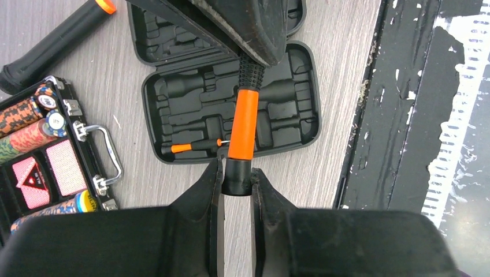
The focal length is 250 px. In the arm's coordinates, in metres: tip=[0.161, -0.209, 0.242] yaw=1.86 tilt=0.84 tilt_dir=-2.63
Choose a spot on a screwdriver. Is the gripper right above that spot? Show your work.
Screwdriver: at (203, 144)
Where the gripper would land: (275, 143)
Offset right in the image ≈ -0.106 m
Offset up in the image ≈ -0.003 m
Image right, in the arm's axes = (cos(yaw), sin(yaw)) = (cos(1.86), sin(1.86)) = (-0.285, 0.958)
Image up, in the arm's axes = (-sin(yaw), cos(yaw)) = (-0.958, -0.285)
Move = offset right × image right + offset up × image up = -0.106 × (-0.285, 0.958) + (-0.003) × (-0.958, -0.285) = (0.033, -0.101) m
New position = tip + move = (0.161, -0.209) + (0.033, -0.101) = (0.194, -0.310) m
Distance to move = √(0.033² + (-0.101)²) = 0.106 m
Lined up (within 0.02 m)? 0.106 ≥ 0.02, so no
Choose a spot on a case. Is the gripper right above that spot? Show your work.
Case: at (189, 90)
Where the gripper would land: (275, 143)
Offset right in the image ≈ -0.132 m
Offset up in the image ≈ 0.078 m
Image right, in the arm's axes = (cos(yaw), sin(yaw)) = (cos(1.86), sin(1.86)) = (-0.285, 0.958)
Image up, in the arm's axes = (-sin(yaw), cos(yaw)) = (-0.958, -0.285)
Move = offset right × image right + offset up × image up = -0.132 × (-0.285, 0.958) + 0.078 × (-0.958, -0.285) = (-0.037, -0.149) m
New position = tip + move = (0.161, -0.209) + (-0.037, -0.149) = (0.124, -0.358) m
Distance to move = √((-0.037)² + (-0.149)²) = 0.154 m
Lined up (within 0.02 m)? 0.154 ≥ 0.02, so no
